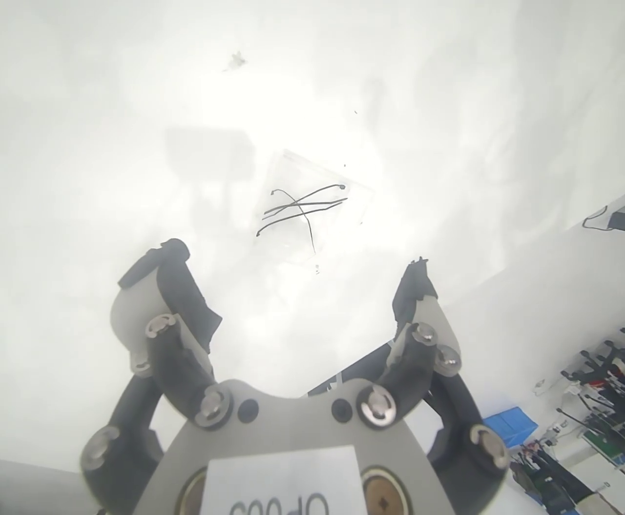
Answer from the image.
Find the distance between the point at (93,374) and the camera. Answer in millimetres. -> 258 millimeters
Is the point at (305,119) further back in the scene than the point at (129,444)? -> yep
If you measured straight from the point at (305,119) to the point at (420,249) with a ruler, what would you get? Answer in millimetres. -> 221 millimeters
